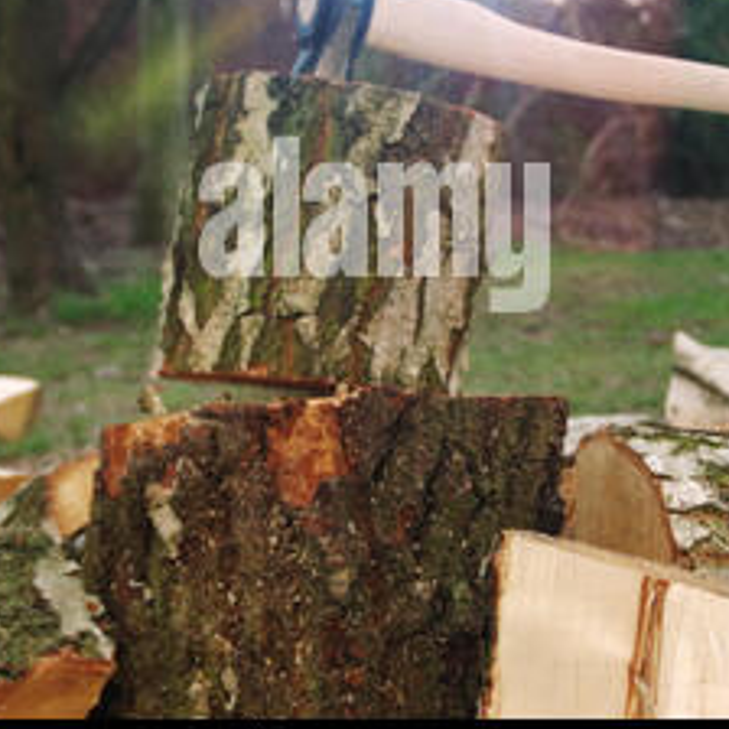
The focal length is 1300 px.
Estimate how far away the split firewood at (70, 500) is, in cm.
230.7
